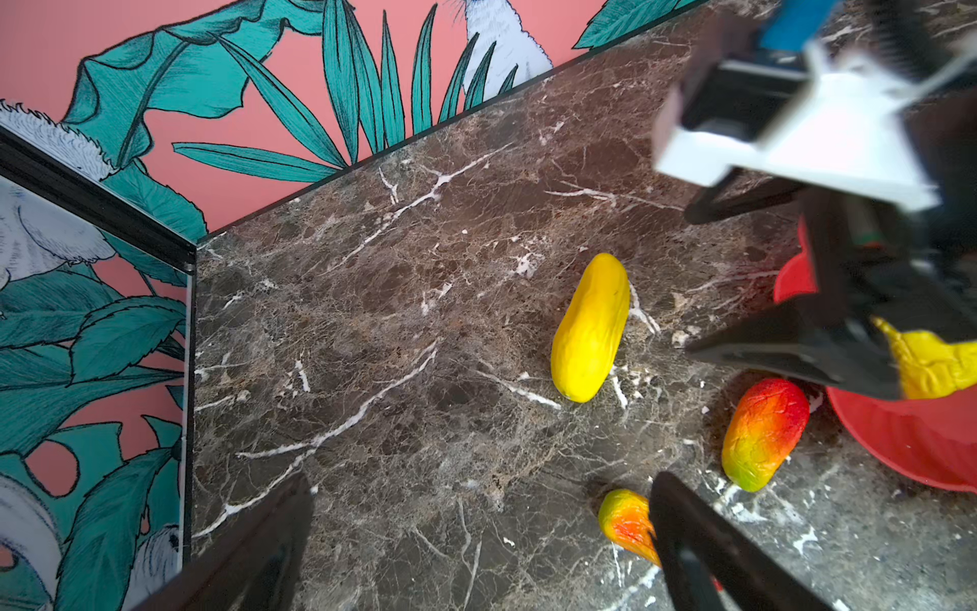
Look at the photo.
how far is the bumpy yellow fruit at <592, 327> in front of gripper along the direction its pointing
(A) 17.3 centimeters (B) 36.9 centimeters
A
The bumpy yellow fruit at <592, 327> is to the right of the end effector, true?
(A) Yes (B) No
A
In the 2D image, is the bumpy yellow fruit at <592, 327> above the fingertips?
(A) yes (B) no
A
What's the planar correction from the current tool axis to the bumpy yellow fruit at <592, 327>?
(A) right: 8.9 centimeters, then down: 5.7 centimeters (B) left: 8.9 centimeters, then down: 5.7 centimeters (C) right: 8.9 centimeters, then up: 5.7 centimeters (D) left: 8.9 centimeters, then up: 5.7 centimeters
A
